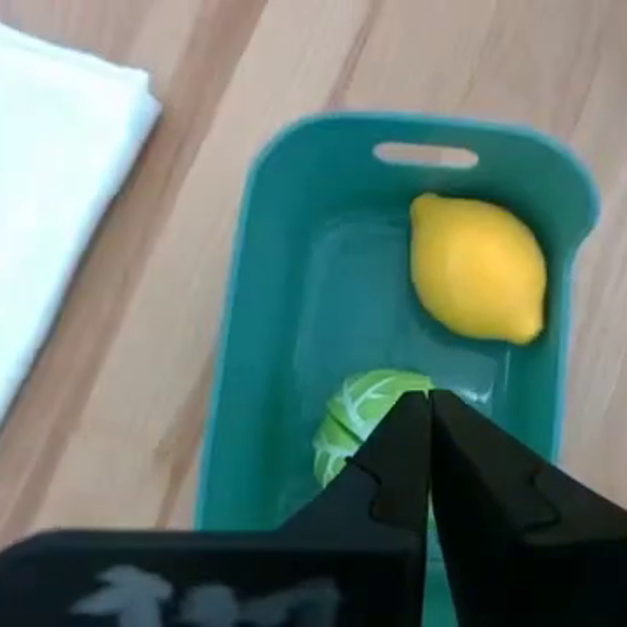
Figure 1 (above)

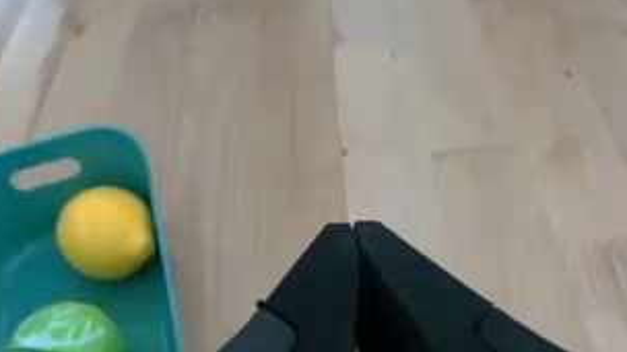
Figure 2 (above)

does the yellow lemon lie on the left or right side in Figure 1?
right
